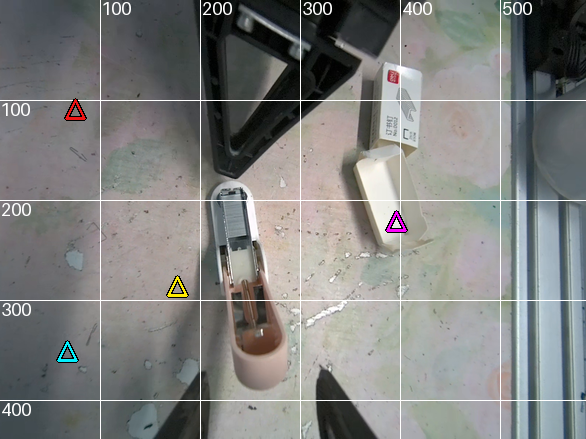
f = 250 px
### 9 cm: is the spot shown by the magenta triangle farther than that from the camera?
Yes.

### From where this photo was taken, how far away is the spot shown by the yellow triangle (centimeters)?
14.2 cm.

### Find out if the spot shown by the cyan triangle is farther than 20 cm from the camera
No.

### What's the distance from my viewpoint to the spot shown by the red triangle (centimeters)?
14.3 cm.

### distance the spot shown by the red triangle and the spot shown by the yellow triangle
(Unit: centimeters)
12.2 cm.

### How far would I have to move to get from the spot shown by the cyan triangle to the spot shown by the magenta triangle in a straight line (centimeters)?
22.0 cm.

